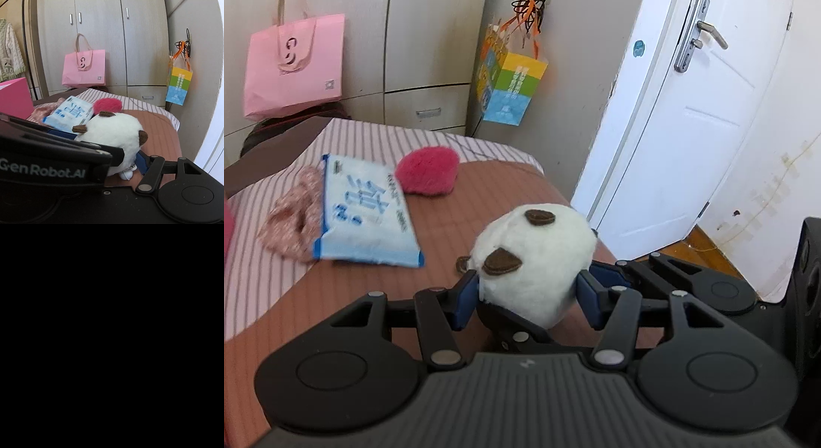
(1) From the camera, how far is the pink box at pixel 6,98?
Solution: 23.1 cm.
(2) Give the depth of the plush toy at pixel 113,131 relative to the camera.
Solution: 11.7 cm.
(3) Depth check: is the spot at 115,16 in front of the spot at 169,95 from the camera's point of view?
Solution: No.
(4) For this image, determine the depth of the spot at 104,80.
Solution: 83.9 cm.
(5) From this vantage point, how far off is the spot at 120,94?
Solution: 106.6 cm.
(6) What distance separates the spot at 62,48 from the camera?
Solution: 89.4 cm.
(7) For my depth test, please say which of the spot at 68,99 and the spot at 105,164 is the farther object.
Solution: The spot at 68,99.
